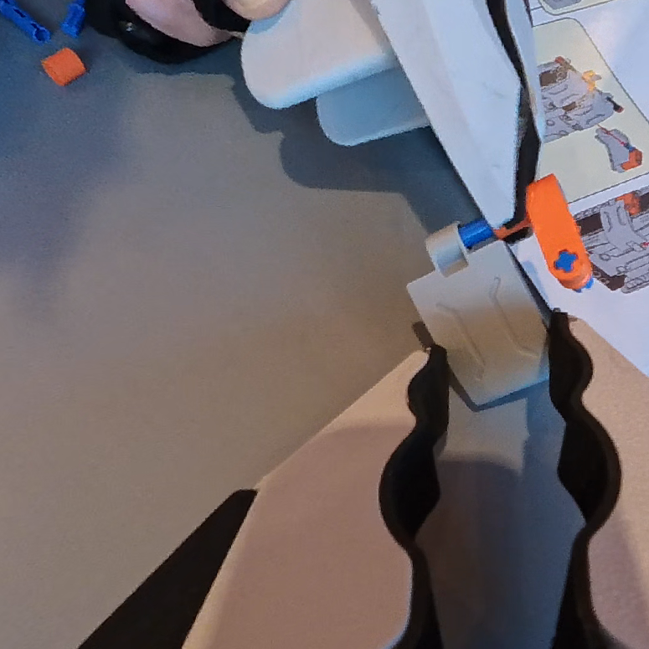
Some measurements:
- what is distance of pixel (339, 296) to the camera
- 0.186 m
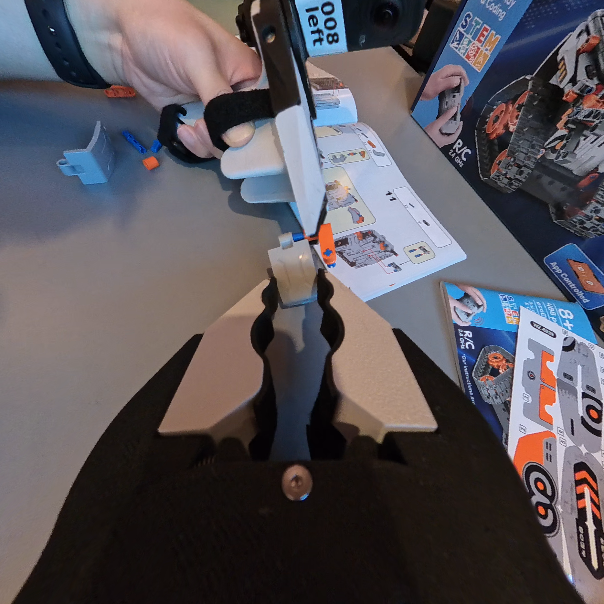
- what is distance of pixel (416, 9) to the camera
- 0.162 m
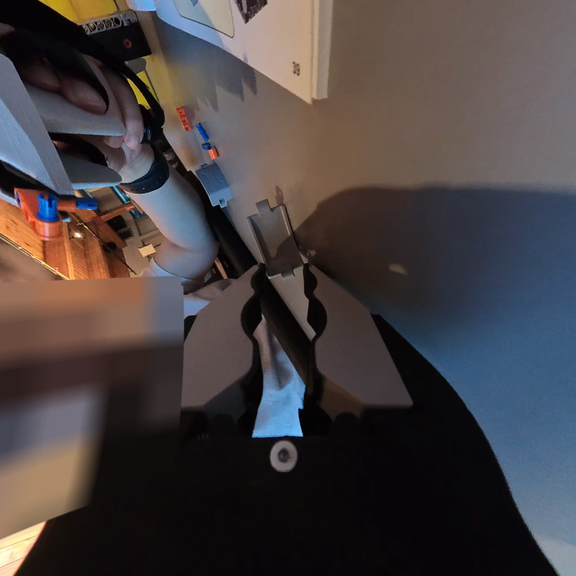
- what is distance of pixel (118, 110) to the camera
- 0.163 m
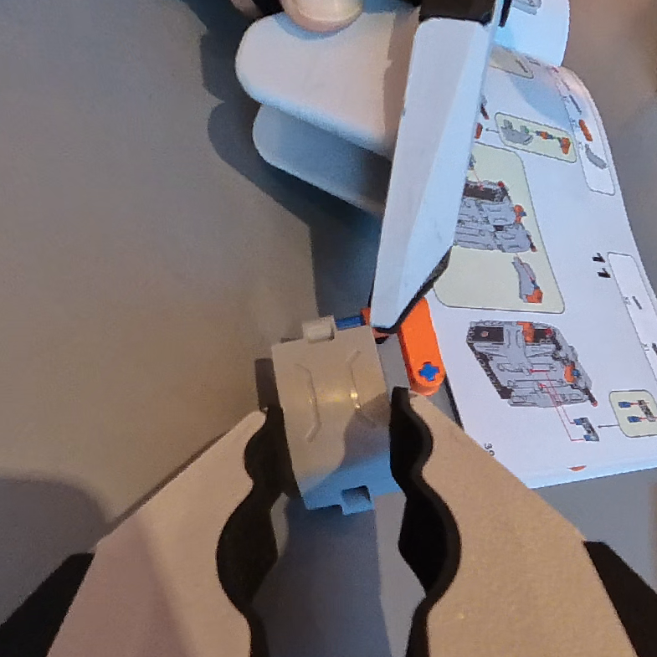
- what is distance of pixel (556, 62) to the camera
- 0.326 m
